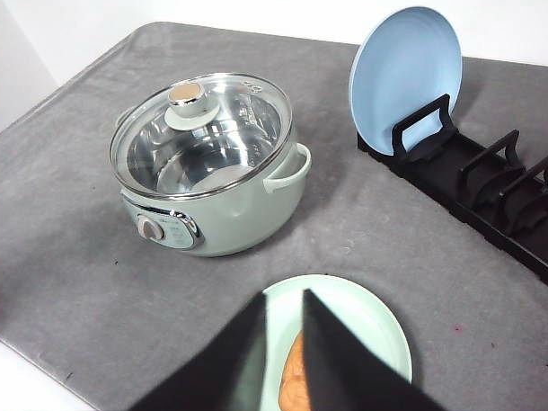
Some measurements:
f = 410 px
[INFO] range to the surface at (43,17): 133.3 centimetres
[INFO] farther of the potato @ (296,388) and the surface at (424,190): The surface at (424,190)
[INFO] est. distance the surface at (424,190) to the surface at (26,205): 64.5 centimetres
